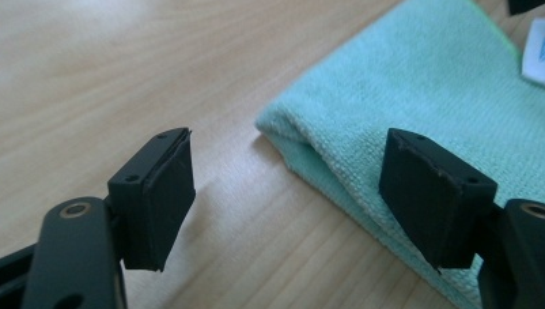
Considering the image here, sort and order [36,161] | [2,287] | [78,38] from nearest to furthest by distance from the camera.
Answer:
[2,287], [36,161], [78,38]

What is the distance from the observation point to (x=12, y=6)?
0.505 feet

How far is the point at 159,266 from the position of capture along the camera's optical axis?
7.5cm

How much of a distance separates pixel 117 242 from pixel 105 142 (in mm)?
76

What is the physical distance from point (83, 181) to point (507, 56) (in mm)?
206

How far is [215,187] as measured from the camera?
12.6 cm

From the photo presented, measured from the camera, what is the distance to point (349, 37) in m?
0.165

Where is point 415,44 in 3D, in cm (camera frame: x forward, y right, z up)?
(13.0, 6.3, 4.9)

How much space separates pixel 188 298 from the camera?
0.109 meters

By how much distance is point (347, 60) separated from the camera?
0.396 feet

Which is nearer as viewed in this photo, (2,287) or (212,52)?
(2,287)

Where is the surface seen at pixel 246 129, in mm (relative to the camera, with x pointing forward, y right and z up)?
(137, -12, 11)

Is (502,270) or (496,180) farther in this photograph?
(496,180)

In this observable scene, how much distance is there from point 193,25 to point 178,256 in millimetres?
119

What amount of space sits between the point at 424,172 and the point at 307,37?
0.361ft

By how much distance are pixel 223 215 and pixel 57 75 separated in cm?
10.7

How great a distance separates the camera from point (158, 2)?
0.163m

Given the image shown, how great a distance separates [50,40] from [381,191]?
6.78 inches

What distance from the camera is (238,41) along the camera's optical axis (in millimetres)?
157

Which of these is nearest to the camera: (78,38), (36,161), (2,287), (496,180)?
(2,287)

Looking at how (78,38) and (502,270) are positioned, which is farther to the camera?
(78,38)

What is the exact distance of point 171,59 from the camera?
0.149 m

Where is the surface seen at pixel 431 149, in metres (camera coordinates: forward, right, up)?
(0.083, 0.045, 0.002)
